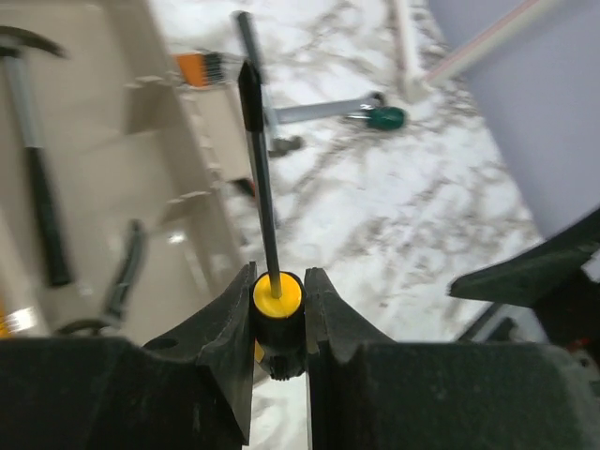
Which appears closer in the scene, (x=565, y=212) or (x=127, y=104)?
(x=127, y=104)

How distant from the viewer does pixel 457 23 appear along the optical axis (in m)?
0.627

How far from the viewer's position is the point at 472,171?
24.21 inches

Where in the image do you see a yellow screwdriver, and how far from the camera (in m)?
(277, 298), 0.109 m

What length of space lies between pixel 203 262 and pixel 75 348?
35.9 cm

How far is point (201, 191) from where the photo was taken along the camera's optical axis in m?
0.298

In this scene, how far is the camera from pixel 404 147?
55.5 centimetres

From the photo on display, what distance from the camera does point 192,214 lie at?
1.200 ft

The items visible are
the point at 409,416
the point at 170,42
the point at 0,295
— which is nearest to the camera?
the point at 409,416

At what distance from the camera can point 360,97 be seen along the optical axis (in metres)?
0.524

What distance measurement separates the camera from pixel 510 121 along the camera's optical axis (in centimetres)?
63.9

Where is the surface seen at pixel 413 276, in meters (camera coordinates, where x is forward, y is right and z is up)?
(0.525, 0.159, -0.067)

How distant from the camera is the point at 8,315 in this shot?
216mm

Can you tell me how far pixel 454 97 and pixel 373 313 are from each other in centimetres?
40.0

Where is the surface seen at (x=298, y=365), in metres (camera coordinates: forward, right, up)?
(0.119, -0.001, -0.044)

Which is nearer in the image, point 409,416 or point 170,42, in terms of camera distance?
point 409,416

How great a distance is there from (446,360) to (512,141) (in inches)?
29.02

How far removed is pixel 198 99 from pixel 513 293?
0.304 m
